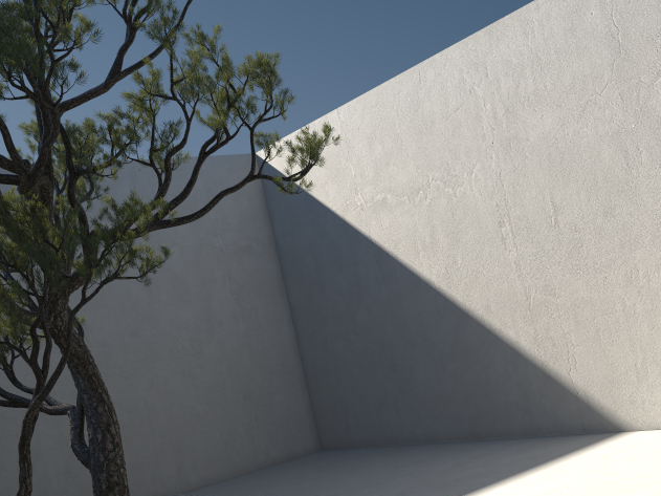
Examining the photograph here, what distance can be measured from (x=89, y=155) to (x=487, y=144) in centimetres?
263

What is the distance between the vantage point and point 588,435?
583 cm

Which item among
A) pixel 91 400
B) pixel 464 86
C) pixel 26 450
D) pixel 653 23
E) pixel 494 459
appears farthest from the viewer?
pixel 464 86

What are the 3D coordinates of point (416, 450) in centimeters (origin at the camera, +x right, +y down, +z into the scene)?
(65, 153, 690)

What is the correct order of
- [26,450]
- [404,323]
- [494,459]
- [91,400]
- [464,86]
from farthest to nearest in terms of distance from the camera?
[404,323] → [464,86] → [494,459] → [91,400] → [26,450]

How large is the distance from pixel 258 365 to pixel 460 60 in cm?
321

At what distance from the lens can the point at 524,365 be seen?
6.28 metres

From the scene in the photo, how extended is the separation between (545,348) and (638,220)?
3.69 feet

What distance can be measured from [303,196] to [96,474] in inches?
171

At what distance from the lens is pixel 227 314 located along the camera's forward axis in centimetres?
803

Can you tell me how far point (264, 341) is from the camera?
820cm

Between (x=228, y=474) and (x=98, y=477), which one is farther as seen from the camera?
(x=228, y=474)

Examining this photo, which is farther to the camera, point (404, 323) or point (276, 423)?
point (276, 423)

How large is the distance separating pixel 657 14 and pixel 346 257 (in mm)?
3263

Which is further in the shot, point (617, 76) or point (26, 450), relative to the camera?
point (617, 76)

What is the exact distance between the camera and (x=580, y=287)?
230 inches

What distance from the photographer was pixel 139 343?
295 inches

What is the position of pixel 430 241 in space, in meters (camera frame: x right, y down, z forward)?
(0.74, -0.04, 6.89)

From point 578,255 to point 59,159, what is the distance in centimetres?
315

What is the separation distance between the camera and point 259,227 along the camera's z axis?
8412mm

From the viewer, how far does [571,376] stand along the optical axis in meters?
5.97

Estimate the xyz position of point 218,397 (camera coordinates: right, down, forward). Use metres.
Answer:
(-0.95, 1.27, 7.81)

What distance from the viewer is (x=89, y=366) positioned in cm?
423
